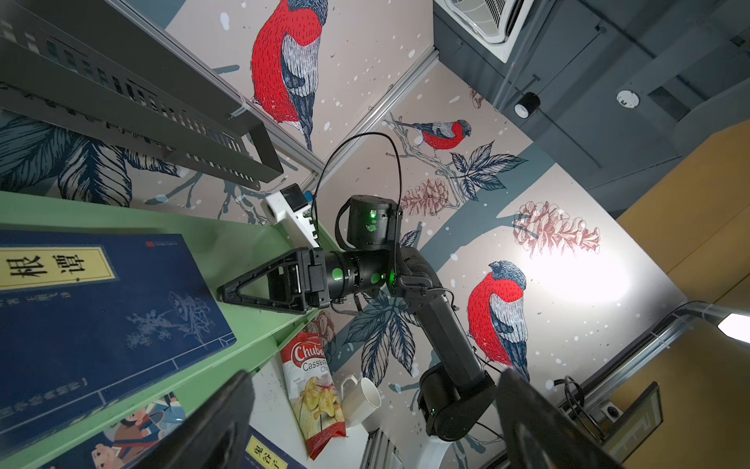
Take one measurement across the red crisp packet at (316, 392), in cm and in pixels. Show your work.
Real span: about 12.1 cm
Edge pixels: (289, 401), (334, 387)
Span in pixels = sqrt((334 - 289)^2 + (401 - 387)^2) = 47 px
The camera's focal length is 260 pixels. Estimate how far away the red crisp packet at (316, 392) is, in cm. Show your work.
Depth = focal length * real span / span in pixels = 260 * 12.1 / 47 = 66.9 cm
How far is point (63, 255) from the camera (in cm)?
19.5
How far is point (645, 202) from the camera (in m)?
1.366
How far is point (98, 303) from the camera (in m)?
0.194
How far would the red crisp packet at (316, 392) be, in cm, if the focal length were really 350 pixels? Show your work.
Depth = focal length * real span / span in pixels = 350 * 12.1 / 47 = 90.1 cm
